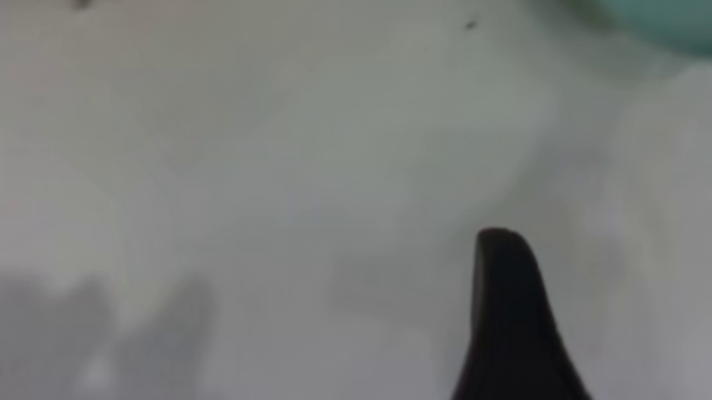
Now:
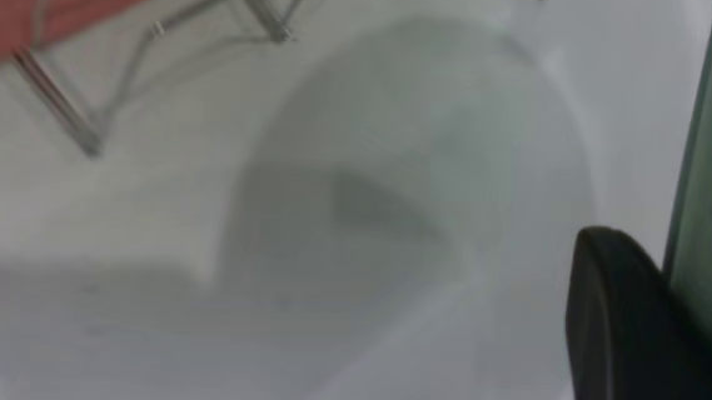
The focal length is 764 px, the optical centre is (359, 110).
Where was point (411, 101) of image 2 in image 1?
[342, 64]
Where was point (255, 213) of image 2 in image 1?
[193, 97]
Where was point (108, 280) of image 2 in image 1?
[63, 102]
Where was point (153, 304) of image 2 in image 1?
[91, 132]
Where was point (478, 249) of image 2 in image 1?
[359, 192]
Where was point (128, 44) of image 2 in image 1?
out of view
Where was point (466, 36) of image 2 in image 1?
[401, 33]
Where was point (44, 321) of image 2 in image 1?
[4, 112]
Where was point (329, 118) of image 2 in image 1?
[274, 51]
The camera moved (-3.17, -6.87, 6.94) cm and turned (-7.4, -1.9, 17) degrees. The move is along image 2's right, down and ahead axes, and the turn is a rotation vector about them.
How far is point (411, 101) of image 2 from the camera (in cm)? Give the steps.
Match in image 1: (342, 64)
Lens distortion: small
Without the rotation = (342, 64) rotated by (7.4, 1.9, -17) degrees = (339, -31)
Shift in y = -31 - 101 = -132 px
Pixels from centre = -31 - 110 = -141 px
Depth = (focal length * move down - pixels from centre * move ahead) / shift = (764 * (-6.87) - (-141) * 6.94) / (-132) = (-5248.68 - (-978.54)) / (-132) = -4270.14 / (-132) = 32.3 cm
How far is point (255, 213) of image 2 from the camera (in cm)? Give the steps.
Match in image 1: (193, 97)
Lens distortion: small
Without the rotation = (193, 97) rotated by (7.4, 1.9, -17) degrees = (207, 45)
Shift in y = 45 - 213 = -168 px
Pixels from centre = 45 - 110 = -65 px
Depth = (focal length * move down - pixels from centre * move ahead) / shift = (764 * (-6.87) - (-65) * 6.94) / (-168) = (-5248.68 - (-451.1)) / (-168) = -4797.58 / (-168) = 28.6 cm
